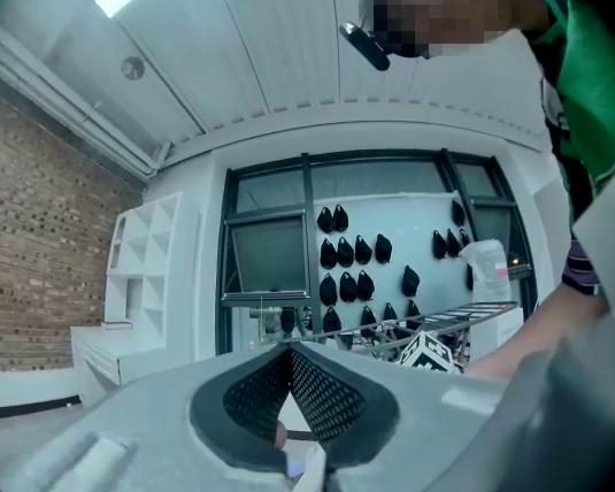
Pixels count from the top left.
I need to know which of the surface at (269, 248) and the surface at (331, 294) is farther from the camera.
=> It would be the surface at (269, 248).
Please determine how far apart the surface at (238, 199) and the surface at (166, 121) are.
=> It's about 1.29 meters.
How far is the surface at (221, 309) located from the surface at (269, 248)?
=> roughly 0.79 meters
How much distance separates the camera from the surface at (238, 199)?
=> 2.02 meters, roughly.
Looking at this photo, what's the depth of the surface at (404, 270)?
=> Close to 1.51 meters.
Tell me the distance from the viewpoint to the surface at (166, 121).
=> It's roughly 1.35 meters from the lens.
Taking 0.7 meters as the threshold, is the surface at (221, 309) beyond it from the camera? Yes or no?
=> yes
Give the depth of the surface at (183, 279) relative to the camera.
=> I'd estimate 1.12 meters.
